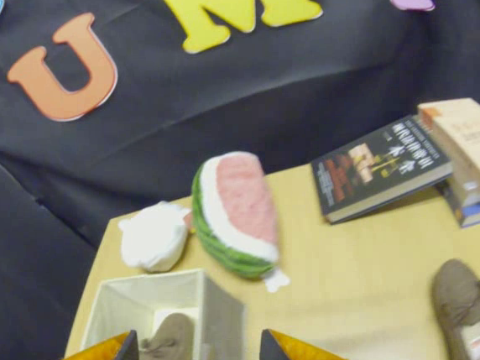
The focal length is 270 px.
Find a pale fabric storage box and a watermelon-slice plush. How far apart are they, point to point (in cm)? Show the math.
Pale fabric storage box: pixel (136, 300), depth ~ 45.5 cm
Watermelon-slice plush: pixel (233, 214), depth ~ 43.5 cm
Offset across the image ~ 24.6 cm
Depth offset = 45.5 - 43.5 = 2.0 cm
Total distance = sqrt(offset across the image**2 + depth offset**2) = sqrt(24.6**2 + 2.0**2) = 24.7 cm
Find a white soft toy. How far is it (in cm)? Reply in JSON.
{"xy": [154, 231], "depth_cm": 52.4}
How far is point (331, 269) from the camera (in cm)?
41.6
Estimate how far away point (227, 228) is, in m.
0.427
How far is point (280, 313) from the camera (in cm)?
40.5
